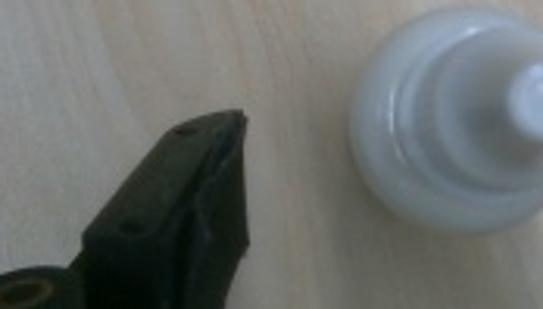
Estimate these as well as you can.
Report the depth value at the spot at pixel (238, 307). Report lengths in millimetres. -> 139 millimetres
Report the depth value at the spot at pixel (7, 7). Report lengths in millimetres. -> 143 millimetres
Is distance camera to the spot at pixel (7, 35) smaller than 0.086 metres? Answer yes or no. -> no
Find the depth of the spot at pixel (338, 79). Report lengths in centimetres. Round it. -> 14 centimetres
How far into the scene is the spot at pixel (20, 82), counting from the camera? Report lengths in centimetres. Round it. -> 14 centimetres
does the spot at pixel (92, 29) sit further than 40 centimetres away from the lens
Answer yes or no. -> no
